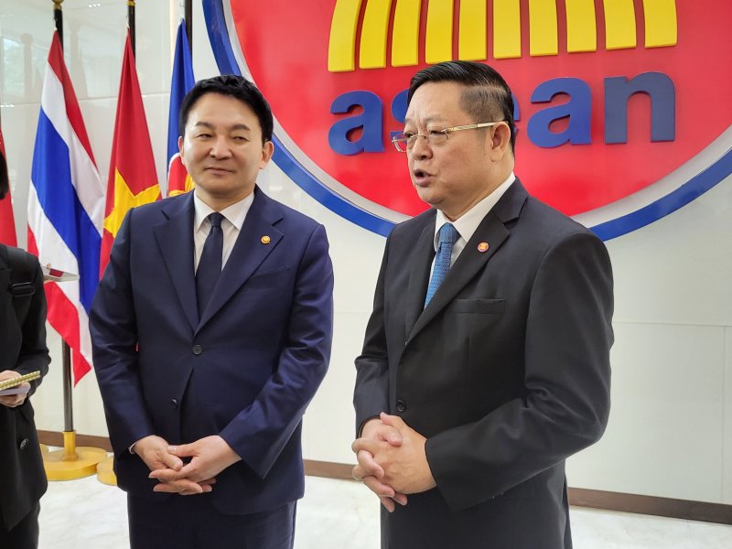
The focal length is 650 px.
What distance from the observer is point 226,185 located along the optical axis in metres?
1.55

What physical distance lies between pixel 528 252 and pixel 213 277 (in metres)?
0.76

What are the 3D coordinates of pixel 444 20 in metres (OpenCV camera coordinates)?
(0.34, -1.10, 2.85)

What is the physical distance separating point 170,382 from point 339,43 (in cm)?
202

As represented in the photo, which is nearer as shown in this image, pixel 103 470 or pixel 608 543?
pixel 608 543

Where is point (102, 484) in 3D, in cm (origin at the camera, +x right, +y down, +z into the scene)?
(-129, 103, 320)

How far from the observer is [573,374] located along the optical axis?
1.07 metres

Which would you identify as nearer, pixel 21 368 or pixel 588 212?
pixel 21 368

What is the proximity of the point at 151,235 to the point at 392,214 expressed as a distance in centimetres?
155

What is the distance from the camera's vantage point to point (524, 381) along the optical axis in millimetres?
1141

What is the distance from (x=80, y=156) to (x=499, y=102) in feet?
8.78

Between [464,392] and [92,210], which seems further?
[92,210]

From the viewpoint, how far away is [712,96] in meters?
2.55

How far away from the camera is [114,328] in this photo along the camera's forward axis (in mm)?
1562

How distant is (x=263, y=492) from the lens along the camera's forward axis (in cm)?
149

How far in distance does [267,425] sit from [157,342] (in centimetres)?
33

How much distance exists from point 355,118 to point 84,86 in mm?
1601

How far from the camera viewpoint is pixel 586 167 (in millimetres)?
2723

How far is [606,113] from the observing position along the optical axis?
2670 millimetres

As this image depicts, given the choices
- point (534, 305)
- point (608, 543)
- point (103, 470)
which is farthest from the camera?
point (103, 470)

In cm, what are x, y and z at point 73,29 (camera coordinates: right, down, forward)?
(-158, -132, 353)

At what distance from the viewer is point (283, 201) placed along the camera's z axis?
10.6 feet

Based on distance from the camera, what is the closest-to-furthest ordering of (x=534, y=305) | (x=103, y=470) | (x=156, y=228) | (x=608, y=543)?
(x=534, y=305) < (x=156, y=228) < (x=608, y=543) < (x=103, y=470)
